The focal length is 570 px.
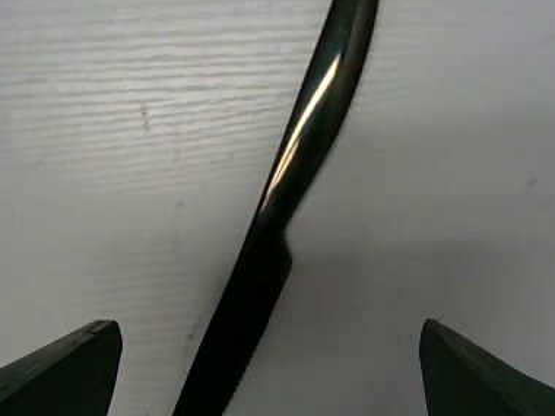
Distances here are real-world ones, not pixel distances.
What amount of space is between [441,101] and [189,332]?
119mm

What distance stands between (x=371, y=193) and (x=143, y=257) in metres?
0.08

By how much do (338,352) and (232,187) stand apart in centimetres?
7.1

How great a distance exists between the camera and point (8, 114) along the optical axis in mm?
199

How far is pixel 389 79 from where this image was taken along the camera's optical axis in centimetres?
19.3

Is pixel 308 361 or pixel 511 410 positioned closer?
pixel 511 410

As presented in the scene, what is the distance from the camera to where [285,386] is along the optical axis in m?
0.21

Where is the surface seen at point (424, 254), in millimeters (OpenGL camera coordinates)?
(52, -17, -200)

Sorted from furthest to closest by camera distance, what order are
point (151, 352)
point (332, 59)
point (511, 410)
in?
point (151, 352) > point (332, 59) > point (511, 410)

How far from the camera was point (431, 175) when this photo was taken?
0.20 m

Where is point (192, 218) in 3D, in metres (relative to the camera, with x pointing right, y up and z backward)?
(-0.030, -0.004, -0.202)

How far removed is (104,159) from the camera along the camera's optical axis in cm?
20.0

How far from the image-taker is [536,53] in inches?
7.47

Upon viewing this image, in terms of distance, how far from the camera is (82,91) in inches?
7.75

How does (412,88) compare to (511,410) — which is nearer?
(511,410)

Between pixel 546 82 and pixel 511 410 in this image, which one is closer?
pixel 511 410

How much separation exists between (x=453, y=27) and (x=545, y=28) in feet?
0.10

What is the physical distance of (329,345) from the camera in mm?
206

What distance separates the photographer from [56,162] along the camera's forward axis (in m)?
0.20

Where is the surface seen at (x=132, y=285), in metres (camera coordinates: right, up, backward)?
(-0.052, -0.028, -0.206)

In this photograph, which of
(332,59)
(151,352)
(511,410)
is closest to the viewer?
(511,410)

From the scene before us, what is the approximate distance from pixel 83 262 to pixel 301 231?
0.08 m

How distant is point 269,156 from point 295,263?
0.04m
